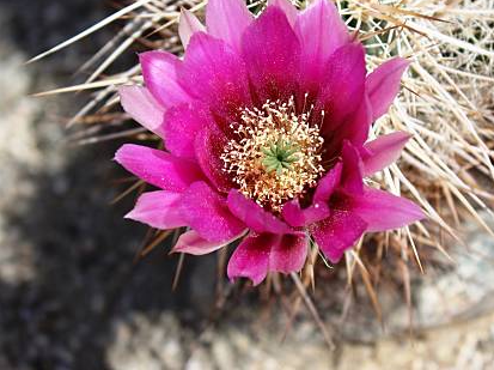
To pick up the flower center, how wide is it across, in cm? About 2.4cm.
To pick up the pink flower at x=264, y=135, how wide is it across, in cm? About 6.4cm.
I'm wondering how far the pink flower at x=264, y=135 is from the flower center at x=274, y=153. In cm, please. About 0.5cm.
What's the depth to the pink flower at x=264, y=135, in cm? About 30.0cm.
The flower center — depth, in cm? About 29.8cm.
